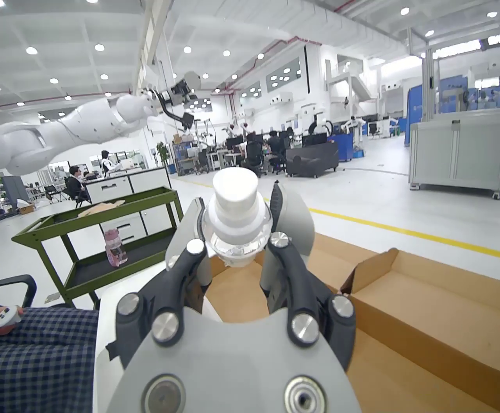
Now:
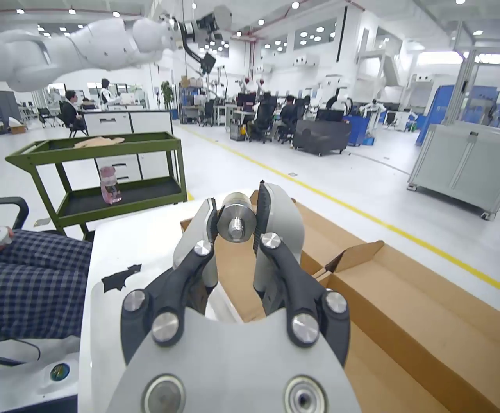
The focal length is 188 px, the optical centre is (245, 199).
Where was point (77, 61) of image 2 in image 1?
[70, 141]
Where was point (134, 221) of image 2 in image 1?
[139, 280]
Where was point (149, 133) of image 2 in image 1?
[148, 191]
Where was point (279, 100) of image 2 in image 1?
[264, 136]
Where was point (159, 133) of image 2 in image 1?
[157, 189]
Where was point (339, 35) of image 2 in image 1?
[305, 70]
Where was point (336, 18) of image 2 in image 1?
[298, 58]
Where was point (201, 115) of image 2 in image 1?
[196, 165]
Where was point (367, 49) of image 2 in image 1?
[333, 76]
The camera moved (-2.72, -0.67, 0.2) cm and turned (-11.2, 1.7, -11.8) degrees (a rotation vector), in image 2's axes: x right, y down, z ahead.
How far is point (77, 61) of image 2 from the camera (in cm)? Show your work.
In image 1: (70, 141)
Lens distortion: too large to triangulate
Estimated depth ≈ 42.8 cm
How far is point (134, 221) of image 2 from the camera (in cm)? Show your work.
In image 1: (139, 280)
Lens distortion: small
Corrected for the turn = (139, 280) rotated by (11.2, -1.7, 11.8) degrees = (127, 218)
Parallax in x = 127 − 134 = -7 px, too small to triangulate
Estimated depth ≈ 62.7 cm
